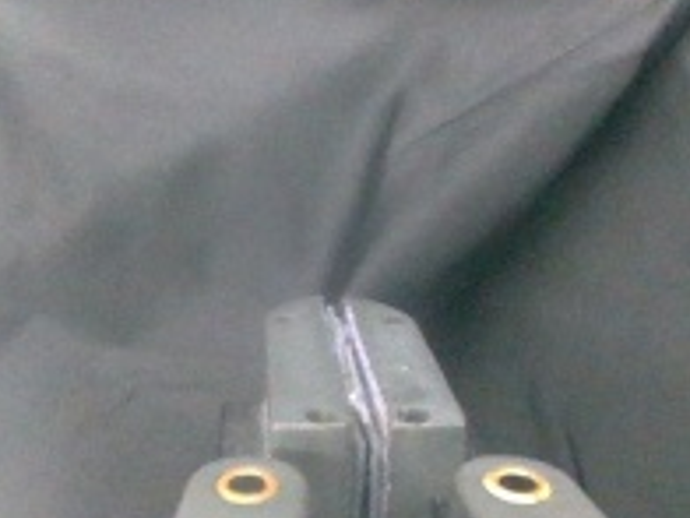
the spot at [107, 262] camera depth = 6.5 inches
the black cloth at pixel [227, 118] behind the spot at [484, 495] (depth) = 4.1 inches
the spot at [174, 466] camera range = 5.2 inches
nearer to lens (the spot at [480, 354] / the spot at [142, 174]) = The spot at [480, 354]
viewer distance to the spot at [653, 280] = 5.8 inches
distance camera to the spot at [589, 65] = 6.8 inches
